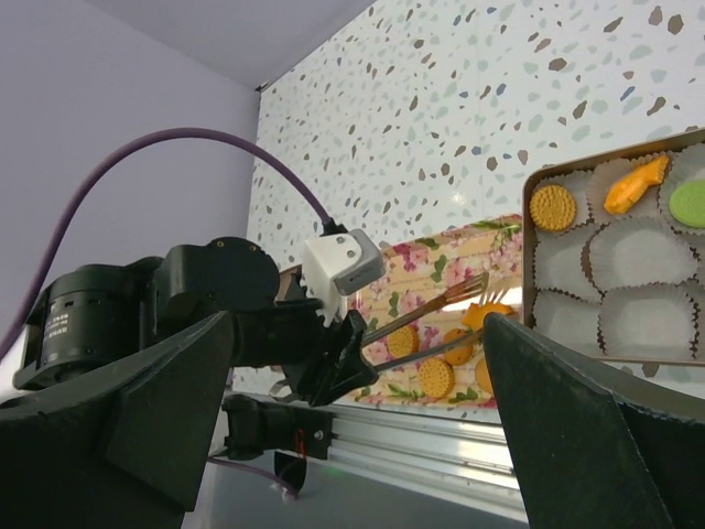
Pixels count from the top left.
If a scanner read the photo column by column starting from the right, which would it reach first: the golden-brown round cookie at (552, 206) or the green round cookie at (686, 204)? the green round cookie
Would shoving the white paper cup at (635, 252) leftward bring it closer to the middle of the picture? yes
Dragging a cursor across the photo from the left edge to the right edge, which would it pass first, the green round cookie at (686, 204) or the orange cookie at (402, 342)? the orange cookie
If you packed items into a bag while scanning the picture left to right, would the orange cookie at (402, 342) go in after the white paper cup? no
